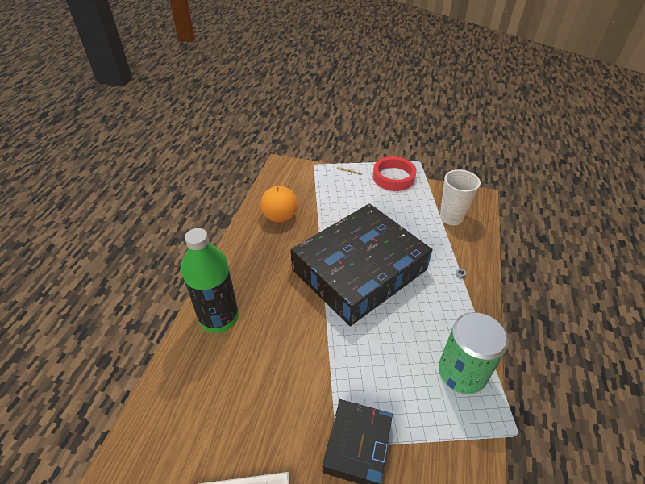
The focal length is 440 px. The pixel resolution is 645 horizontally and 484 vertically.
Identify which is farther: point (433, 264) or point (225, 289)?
point (433, 264)

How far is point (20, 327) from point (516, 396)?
5.680ft

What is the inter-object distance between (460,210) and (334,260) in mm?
288

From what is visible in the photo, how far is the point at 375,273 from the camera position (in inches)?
29.17

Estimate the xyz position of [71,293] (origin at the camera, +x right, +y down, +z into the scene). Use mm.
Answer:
(-965, 197, 1703)

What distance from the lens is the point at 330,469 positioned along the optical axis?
1.833 ft

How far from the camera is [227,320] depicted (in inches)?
28.14

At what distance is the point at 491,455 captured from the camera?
596 millimetres

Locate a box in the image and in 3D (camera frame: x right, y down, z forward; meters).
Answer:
(358,444), at (0.047, 0.263, 0.578)

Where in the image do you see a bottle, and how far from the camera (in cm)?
(209, 283), 63.6 cm

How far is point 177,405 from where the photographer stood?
64.2 centimetres

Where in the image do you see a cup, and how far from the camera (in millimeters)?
(456, 198), 845 millimeters

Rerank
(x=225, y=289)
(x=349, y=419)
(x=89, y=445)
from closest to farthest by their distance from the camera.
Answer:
(x=349, y=419)
(x=225, y=289)
(x=89, y=445)

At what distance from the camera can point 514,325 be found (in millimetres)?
1613

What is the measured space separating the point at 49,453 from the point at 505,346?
135.0cm

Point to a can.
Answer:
[472, 352]

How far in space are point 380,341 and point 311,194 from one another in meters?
0.385

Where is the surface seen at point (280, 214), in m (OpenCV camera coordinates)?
(-0.081, -0.053, 0.868)

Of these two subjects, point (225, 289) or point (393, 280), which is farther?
point (393, 280)

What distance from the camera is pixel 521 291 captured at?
1720 millimetres

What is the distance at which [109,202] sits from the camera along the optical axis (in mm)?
2071
